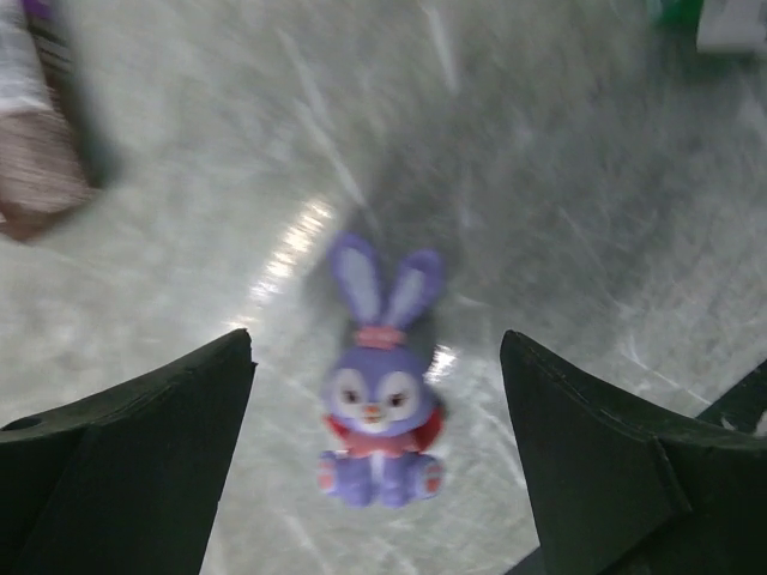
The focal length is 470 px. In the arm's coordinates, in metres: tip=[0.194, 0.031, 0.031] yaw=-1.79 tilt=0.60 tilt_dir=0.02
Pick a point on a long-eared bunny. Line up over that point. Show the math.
Long-eared bunny: at (385, 412)
Going straight down, the gripper lands at: (380, 334)
Error right in the picture: about 0.004 m
Error up in the picture: about -0.021 m
Picture right, in the arm's axes = (cos(yaw), sin(yaw)) = (cos(-1.79), sin(-1.79)) = (-0.217, -0.976)
Picture up, in the arm's axes = (-sin(yaw), cos(yaw)) = (0.976, -0.217)
Move = error right * picture right + error up * picture up = 0.004 * (-0.217, -0.976) + (-0.021) * (0.976, -0.217) = (-0.021, 0.001) m
Goal = tip + move = (0.194, 0.031) + (-0.021, 0.001) = (0.173, 0.032) m
Length of the move = sqrt((-0.021)^2 + 0.001^2) = 0.021 m
Lined up to begin with (within 0.02 m)? 0.021 >= 0.02, so no
